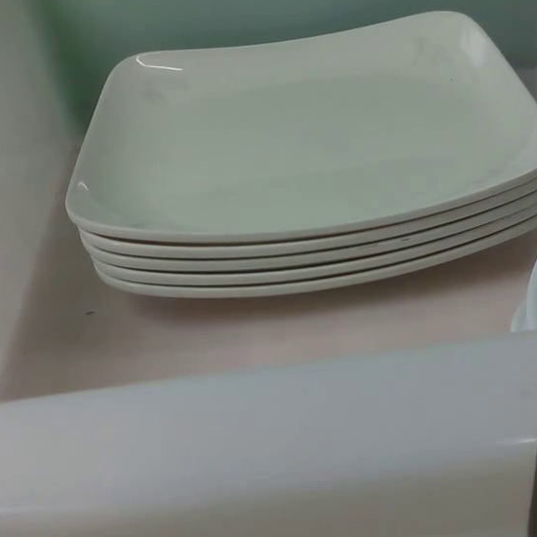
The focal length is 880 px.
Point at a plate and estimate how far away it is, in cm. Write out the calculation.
Position in the image: (350, 131)
Edge pixels: (75, 167), (534, 101)
Span in pixels = sqrt((534 - 75)^2 + (167 - 101)^2) = 464 px
True span ≈ 23.7 cm
Depth = focal length * true span / span in pixels = 880 * 23.7 / 464 = 44.9 cm
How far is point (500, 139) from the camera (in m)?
0.45
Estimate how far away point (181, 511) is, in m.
0.14
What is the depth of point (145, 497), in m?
0.14
